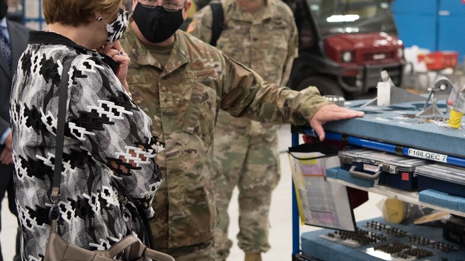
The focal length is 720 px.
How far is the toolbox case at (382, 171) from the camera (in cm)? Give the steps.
Edge pixels: (339, 159), (416, 176)
True span across the line of sight ≈ 27.6 cm
Apparent span = √((416 - 339)² + (176 - 159)²) = 79 px
Depth = focal length · true span / apparent span = 720 · 27.6 / 79 = 251.5 cm
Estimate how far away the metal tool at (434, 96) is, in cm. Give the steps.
Edge pixels: (447, 78), (426, 116)
True span across the line of sight ≈ 17.7 cm
Apparent span = √((447 - 426)² + (116 - 78)²) = 43 px
Depth = focal length · true span / apparent span = 720 · 17.7 / 43 = 296.4 cm
